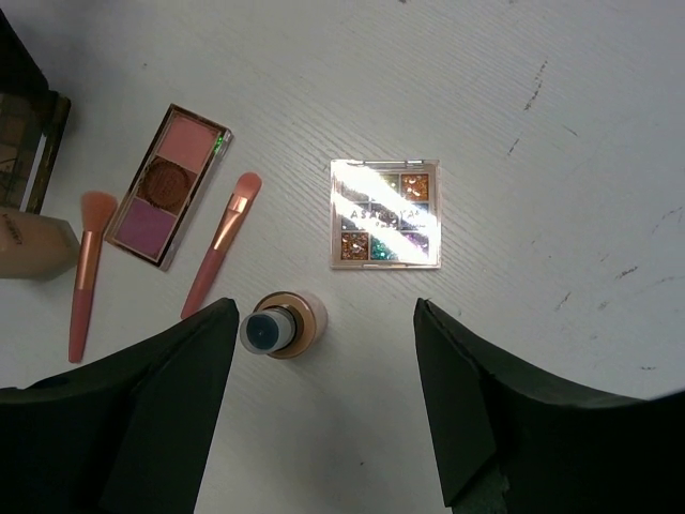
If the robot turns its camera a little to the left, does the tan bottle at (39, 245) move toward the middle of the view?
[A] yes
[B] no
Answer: A
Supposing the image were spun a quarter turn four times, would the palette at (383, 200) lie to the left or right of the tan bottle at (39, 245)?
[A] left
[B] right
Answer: B
